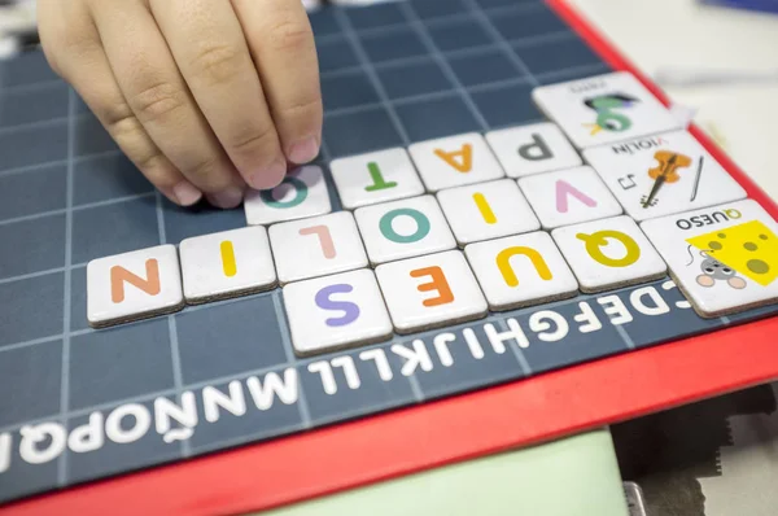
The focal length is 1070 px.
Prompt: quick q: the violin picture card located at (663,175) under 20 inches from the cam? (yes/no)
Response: Yes.

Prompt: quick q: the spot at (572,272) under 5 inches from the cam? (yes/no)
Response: No.

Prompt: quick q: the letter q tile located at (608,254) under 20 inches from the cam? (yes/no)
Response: Yes.

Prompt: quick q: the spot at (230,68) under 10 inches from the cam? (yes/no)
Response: Yes.

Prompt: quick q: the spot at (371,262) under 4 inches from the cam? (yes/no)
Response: No.

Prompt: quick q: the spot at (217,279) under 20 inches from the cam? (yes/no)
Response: Yes.

